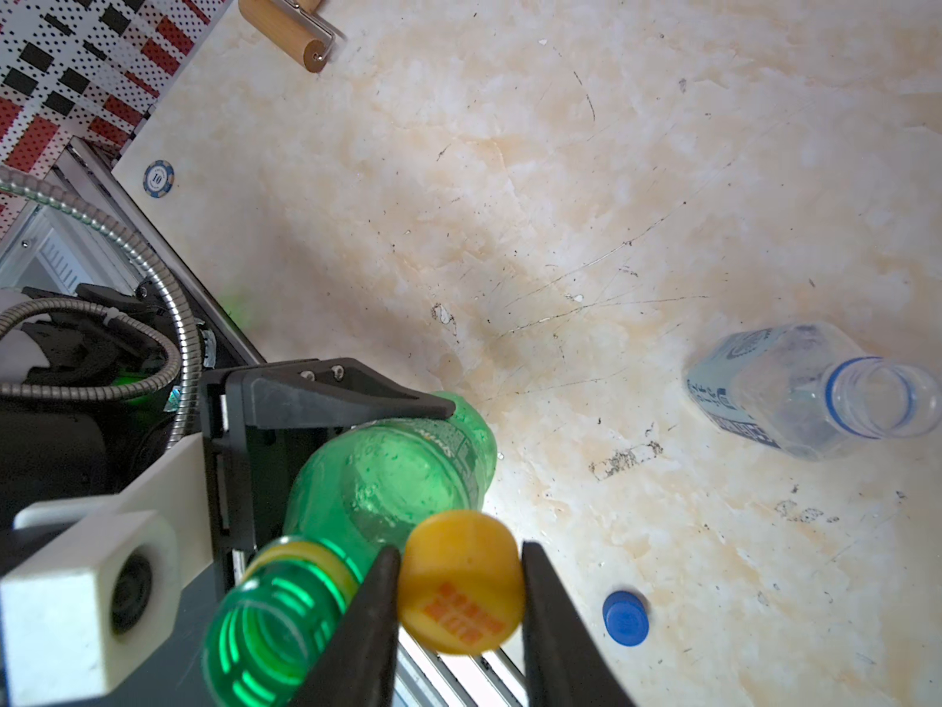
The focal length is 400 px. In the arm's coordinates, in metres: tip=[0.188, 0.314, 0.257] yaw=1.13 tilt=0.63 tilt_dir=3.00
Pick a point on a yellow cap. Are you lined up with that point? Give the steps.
Yellow cap: at (461, 591)
Going straight down, the gripper lands at: (464, 573)
Offset right in the picture ≈ 0.002 m
Offset up in the picture ≈ 0.002 m
Picture right, in the arm's axes = (cos(yaw), sin(yaw)) = (cos(1.13), sin(1.13)) = (0.427, 0.904)
Picture up, in the arm's axes = (-sin(yaw), cos(yaw)) = (-0.904, 0.427)
Move = offset right × picture right + offset up × picture up = 0.002 × (0.427, 0.904) + 0.002 × (-0.904, 0.427) = (-0.001, 0.003) m
New position = tip + move = (0.188, 0.314) + (-0.001, 0.003) = (0.187, 0.317) m
Length of the move = √((-0.001)² + 0.003²) = 0.003 m
Lined up (within 0.02 m)? 0.003 < 0.02, so yes
